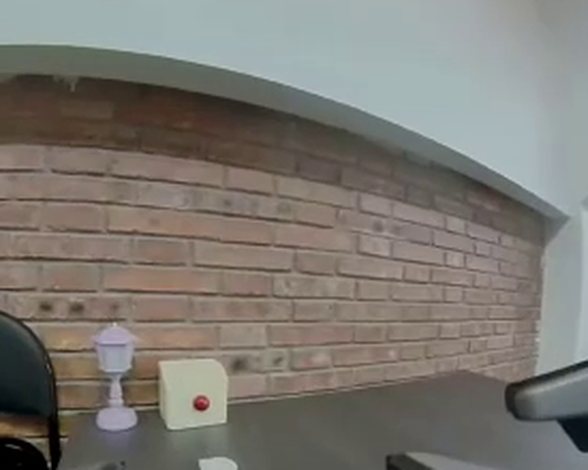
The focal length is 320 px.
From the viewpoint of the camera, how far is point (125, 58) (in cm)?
53.3

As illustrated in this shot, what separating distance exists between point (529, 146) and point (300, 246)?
1.067 metres

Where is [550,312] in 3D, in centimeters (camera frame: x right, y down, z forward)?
(126.8, 32.1, 135.1)

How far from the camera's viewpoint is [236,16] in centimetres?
62.4

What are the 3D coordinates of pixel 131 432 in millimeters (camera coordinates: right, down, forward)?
(-281, 334, 444)

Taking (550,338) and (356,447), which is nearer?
(356,447)

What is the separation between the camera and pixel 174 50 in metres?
0.555

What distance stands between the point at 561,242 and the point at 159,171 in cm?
175.0

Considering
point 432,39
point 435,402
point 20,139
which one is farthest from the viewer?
point 432,39

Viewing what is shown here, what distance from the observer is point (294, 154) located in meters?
0.805

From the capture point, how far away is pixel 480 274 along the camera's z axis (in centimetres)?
113.0

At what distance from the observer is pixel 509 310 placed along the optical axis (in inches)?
48.26

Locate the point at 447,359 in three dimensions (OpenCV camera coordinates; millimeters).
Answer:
(535, 405, 997)

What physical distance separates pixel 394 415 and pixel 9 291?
832 millimetres

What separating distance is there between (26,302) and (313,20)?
0.854m

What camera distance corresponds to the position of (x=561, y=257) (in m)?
1.365

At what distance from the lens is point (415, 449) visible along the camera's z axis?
0.461m

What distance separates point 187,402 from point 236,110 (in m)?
0.643

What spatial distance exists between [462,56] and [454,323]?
2.938 ft

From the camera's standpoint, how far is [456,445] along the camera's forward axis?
0.473 meters

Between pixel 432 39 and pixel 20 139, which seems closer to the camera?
pixel 20 139

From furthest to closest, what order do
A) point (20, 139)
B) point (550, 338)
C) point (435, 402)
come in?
point (550, 338)
point (435, 402)
point (20, 139)

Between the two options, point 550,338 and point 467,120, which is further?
point 550,338
